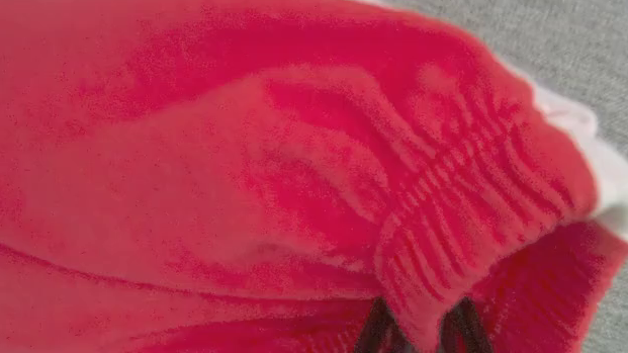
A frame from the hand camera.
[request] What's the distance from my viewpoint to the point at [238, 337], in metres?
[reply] 0.119
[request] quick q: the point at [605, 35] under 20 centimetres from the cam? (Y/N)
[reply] Y
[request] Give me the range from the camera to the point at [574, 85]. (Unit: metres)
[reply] 0.117
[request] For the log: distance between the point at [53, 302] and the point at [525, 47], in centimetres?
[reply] 13.2
